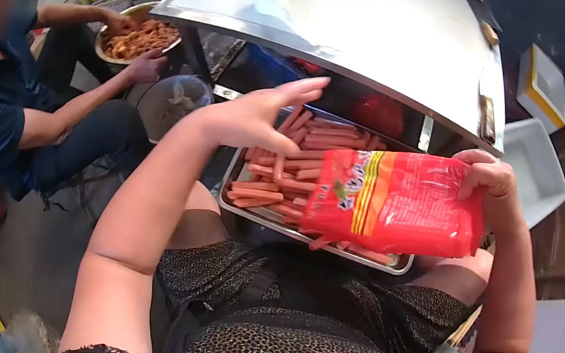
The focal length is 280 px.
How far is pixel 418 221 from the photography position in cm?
29.9

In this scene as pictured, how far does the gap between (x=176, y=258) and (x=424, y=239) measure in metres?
0.364

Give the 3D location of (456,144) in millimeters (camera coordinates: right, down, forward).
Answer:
(581, -110, 792)

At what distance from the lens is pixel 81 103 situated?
1.673 feet

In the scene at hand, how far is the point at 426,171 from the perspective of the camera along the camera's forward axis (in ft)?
1.074

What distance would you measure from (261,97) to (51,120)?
20.96 inches

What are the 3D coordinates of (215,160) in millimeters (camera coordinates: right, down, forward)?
(-241, -56, 972)

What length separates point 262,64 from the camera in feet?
3.135

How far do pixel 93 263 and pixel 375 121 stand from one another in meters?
0.831

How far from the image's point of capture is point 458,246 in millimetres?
247

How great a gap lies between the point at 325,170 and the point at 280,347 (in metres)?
0.302

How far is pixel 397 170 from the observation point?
1.164ft

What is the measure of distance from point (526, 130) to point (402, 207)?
0.725 meters

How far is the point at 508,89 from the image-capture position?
0.793 metres

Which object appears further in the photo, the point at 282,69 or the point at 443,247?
the point at 282,69

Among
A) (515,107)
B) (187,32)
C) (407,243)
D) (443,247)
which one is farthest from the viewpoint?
(515,107)

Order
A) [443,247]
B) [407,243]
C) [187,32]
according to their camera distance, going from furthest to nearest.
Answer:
[187,32] → [407,243] → [443,247]

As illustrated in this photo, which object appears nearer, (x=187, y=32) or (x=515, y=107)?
(x=187, y=32)

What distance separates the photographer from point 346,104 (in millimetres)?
852

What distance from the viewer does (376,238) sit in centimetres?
32.5

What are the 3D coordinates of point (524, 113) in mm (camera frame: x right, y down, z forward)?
(963, -260, 766)

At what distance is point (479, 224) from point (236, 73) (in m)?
1.046

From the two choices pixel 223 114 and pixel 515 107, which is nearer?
pixel 223 114
